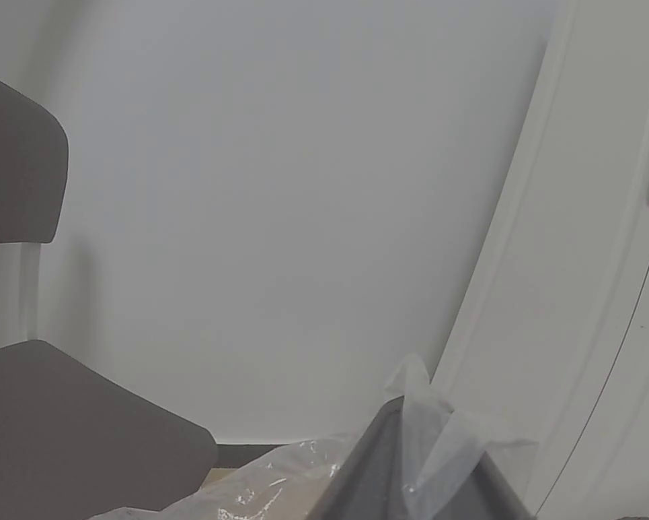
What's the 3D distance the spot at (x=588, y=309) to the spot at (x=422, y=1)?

Estimated: 84.8cm.

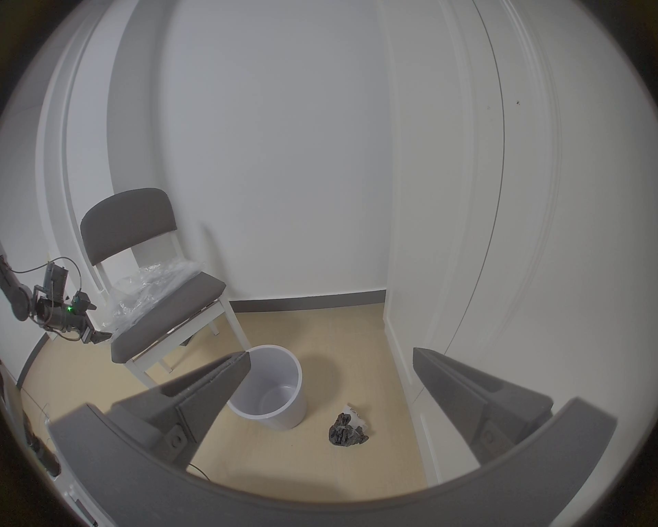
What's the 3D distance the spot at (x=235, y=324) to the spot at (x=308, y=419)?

Estimated: 41.5cm.

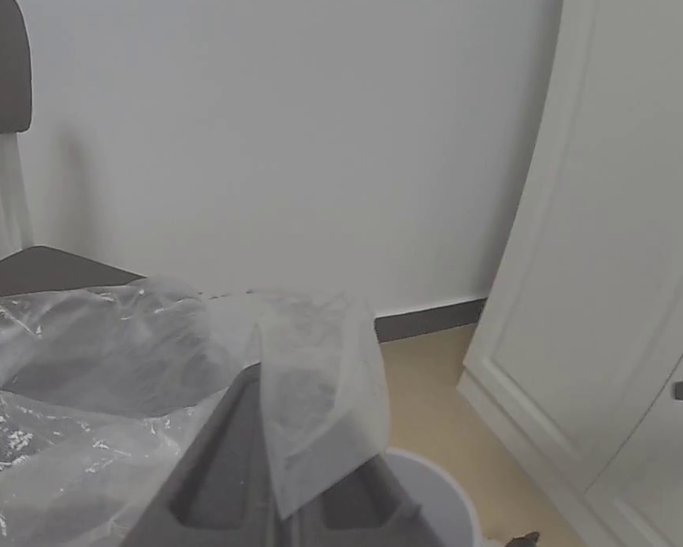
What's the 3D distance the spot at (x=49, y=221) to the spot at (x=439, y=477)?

Estimated: 75.5cm.

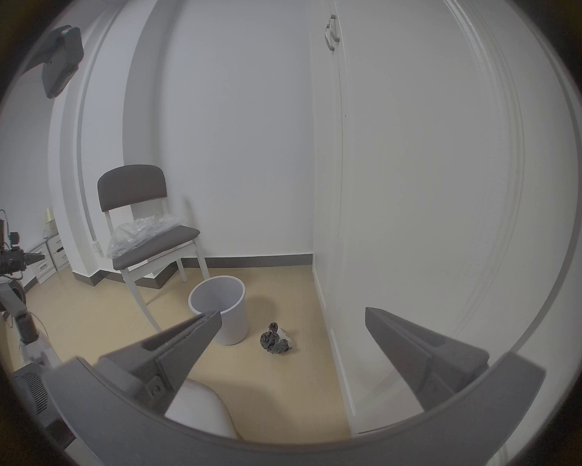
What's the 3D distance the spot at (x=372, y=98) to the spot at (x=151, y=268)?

Estimated: 80.6cm.

